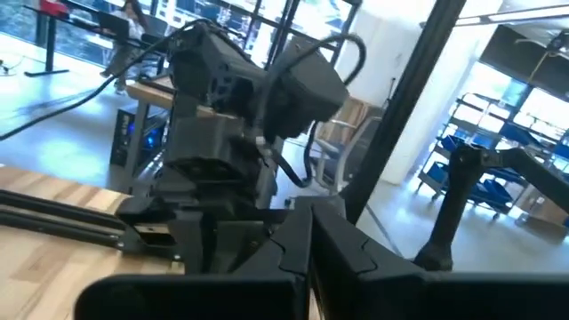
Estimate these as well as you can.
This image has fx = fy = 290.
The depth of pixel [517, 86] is 4.21 m.
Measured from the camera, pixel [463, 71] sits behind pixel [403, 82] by 3.42 m.
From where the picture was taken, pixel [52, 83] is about 3.61 m away.
